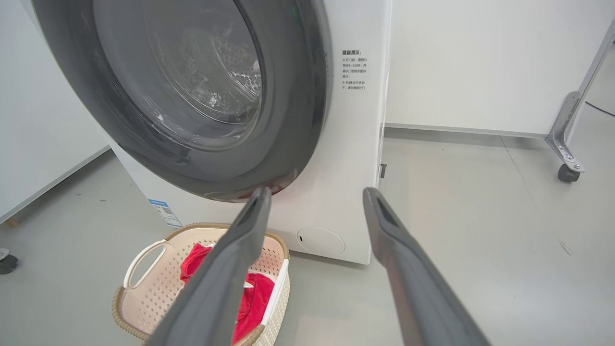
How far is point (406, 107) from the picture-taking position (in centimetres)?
88.4

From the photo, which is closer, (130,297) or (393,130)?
(130,297)

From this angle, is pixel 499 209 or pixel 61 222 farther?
pixel 61 222

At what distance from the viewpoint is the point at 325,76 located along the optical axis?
0.25 metres

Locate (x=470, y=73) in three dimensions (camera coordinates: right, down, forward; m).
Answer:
(0.525, -0.315, 0.743)

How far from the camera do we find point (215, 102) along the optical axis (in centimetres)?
42.9

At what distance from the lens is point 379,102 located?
29.2 centimetres

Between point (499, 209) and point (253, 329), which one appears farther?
point (499, 209)

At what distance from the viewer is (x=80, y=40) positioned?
35.8 centimetres

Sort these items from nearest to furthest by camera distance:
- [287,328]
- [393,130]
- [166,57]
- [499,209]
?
[166,57]
[287,328]
[499,209]
[393,130]

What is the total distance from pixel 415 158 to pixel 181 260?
80.0cm

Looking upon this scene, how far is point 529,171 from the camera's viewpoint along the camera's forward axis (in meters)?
0.75

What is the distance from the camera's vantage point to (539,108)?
0.74 meters

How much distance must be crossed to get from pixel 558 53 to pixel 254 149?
898 millimetres

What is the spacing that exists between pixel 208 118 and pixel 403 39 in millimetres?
661

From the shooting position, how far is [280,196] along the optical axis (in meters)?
0.46

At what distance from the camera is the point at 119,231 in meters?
0.72

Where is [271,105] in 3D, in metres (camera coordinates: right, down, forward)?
(-0.045, -0.084, 0.303)

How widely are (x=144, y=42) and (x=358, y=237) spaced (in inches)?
20.52

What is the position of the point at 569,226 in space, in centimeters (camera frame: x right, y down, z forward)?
(67.9, 14.1, 57.3)

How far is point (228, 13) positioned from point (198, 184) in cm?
28.5

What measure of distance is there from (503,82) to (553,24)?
18.3 centimetres

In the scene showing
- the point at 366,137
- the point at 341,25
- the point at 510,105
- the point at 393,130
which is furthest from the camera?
the point at 393,130
